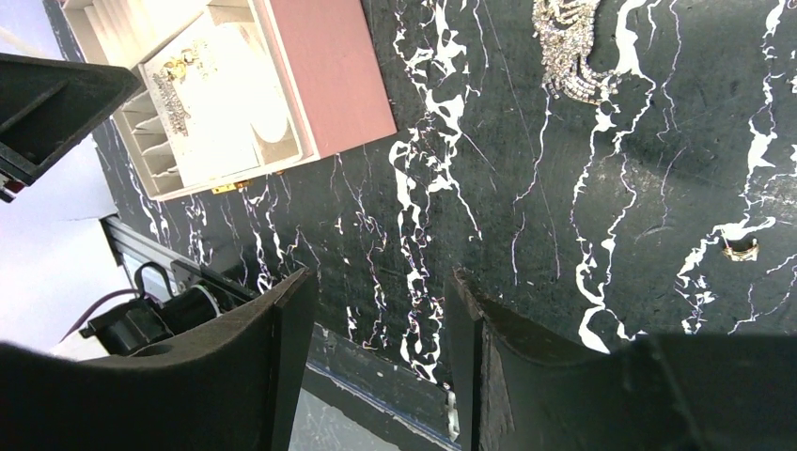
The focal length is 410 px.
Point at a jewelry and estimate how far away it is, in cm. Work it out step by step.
Location: (178, 115)
Edge pixels: (161, 69), (185, 136)
Apparent size = √((185 − 161)² + (136 − 69)²) = 71 px
True size ≈ 4.9 cm
Distance = focal length × true size ÷ apparent size = 410 × 4.9 ÷ 71 = 28.3 cm
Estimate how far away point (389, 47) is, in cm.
26.5
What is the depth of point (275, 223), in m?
0.416
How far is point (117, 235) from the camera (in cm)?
71.7
